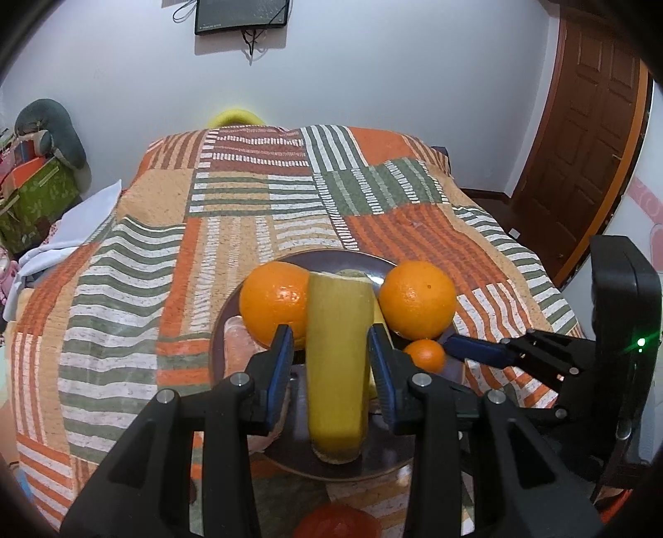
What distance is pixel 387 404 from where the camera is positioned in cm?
7.0

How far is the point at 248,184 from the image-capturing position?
1.188 feet

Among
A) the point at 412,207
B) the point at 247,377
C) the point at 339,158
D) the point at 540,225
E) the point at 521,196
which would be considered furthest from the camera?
the point at 521,196

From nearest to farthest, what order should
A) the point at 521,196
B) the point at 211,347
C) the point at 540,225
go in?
the point at 211,347, the point at 540,225, the point at 521,196

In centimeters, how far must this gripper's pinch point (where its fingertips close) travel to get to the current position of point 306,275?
4.7

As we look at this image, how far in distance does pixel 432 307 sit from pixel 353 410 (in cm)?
9.3

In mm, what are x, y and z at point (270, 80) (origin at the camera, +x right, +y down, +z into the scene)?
(-285, -853, 914)

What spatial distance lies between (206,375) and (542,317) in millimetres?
371

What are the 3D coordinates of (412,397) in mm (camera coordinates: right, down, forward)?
(25, 40, 68)

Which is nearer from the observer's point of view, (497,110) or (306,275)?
(306,275)

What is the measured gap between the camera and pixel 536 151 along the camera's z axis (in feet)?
4.387

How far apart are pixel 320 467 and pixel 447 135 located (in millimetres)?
1710

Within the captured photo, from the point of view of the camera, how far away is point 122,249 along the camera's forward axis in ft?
0.690

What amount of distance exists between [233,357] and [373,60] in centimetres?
135.3

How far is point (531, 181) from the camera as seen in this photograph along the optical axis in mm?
1472

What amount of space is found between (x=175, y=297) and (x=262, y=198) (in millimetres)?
206

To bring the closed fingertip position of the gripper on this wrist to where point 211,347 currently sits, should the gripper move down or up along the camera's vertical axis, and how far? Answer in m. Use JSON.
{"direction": "down", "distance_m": 0.023}

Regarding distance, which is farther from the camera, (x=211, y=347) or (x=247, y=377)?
(x=211, y=347)

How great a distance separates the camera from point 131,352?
0.485 feet

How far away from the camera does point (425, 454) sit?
0.044 metres

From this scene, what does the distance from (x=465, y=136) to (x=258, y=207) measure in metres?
1.618

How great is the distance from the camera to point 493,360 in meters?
0.144

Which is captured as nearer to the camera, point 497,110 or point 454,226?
point 454,226

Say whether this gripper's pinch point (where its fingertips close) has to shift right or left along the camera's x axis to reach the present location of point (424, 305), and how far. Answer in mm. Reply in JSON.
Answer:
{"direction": "right", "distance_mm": 65}

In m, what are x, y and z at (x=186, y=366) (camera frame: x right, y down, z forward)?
(-0.109, 0.075, 0.156)

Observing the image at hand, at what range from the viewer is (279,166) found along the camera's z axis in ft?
1.357

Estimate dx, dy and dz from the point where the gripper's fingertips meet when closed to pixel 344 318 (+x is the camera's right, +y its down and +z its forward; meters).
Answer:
(0.006, -0.010, -0.009)
